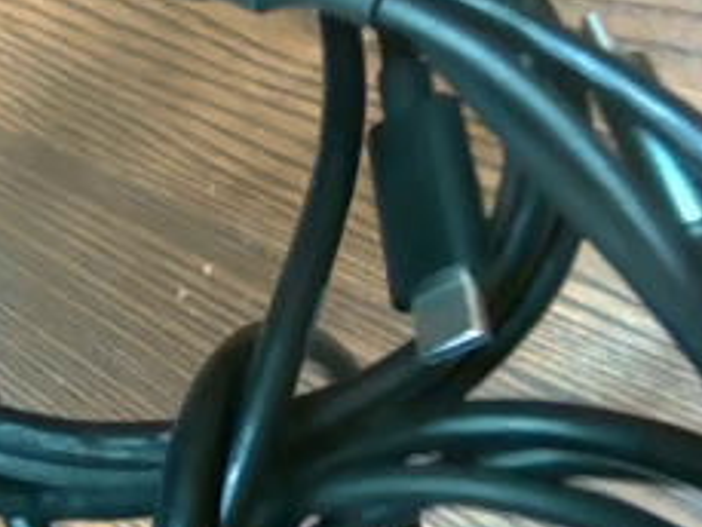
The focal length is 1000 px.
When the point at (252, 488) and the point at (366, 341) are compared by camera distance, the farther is the point at (366, 341).
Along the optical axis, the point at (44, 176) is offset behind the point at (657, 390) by 8.7 centimetres.
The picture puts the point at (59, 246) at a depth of 30.0 centimetres.
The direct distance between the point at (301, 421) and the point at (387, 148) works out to 3.2 centimetres.
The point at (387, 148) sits 11.1 centimetres from the camera.
